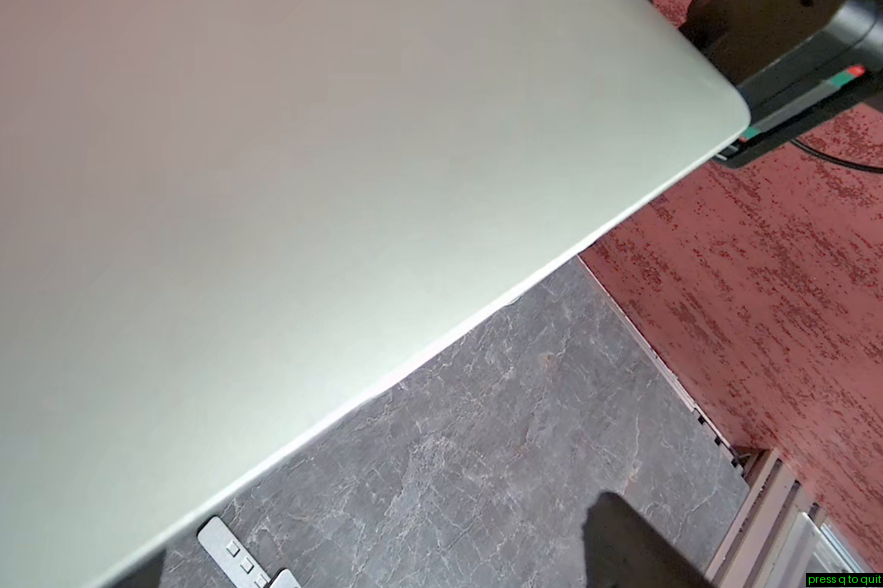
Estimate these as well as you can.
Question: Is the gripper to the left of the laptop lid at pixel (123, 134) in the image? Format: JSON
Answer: {"answer": false}

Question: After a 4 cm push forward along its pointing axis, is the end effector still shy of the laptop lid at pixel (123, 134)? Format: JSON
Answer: {"answer": false}

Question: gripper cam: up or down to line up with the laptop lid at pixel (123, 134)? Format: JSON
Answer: {"answer": "up"}

